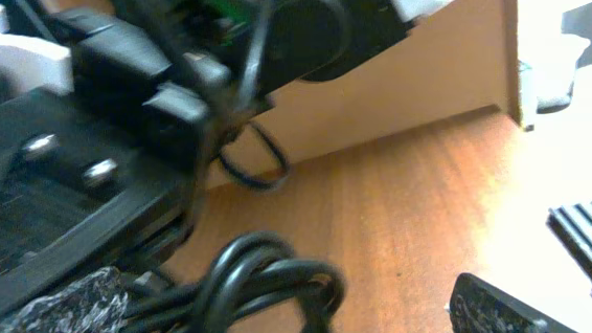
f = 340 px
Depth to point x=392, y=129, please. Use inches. Roughly 32.2 inches.
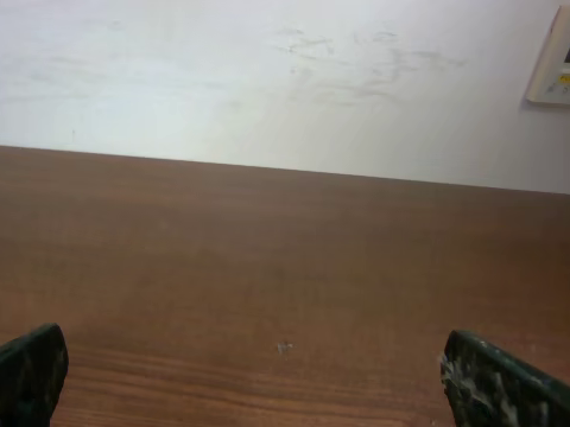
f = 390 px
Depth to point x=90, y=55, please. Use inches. Roughly 21.4 inches.
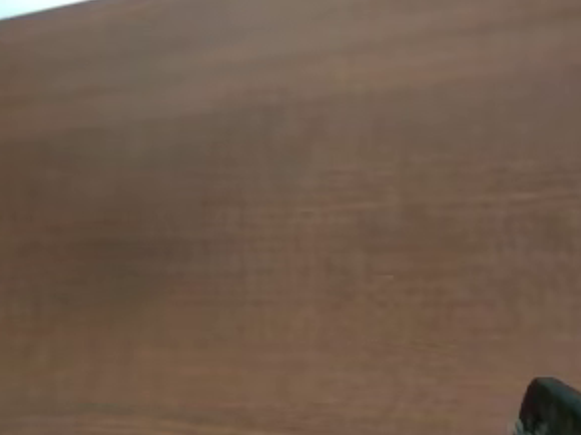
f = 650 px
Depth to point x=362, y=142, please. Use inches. Roughly 18.0 inches.
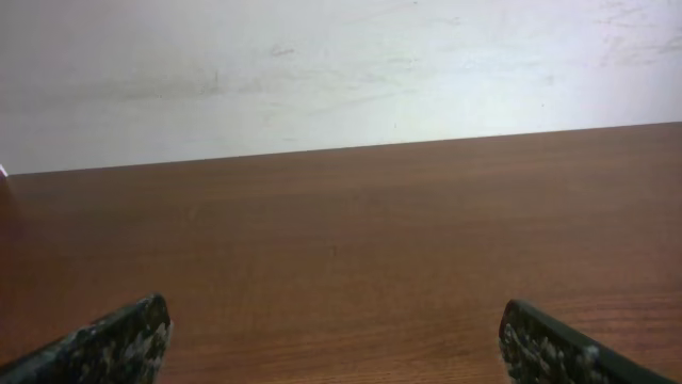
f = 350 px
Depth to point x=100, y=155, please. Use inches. Roughly 23.9 inches.
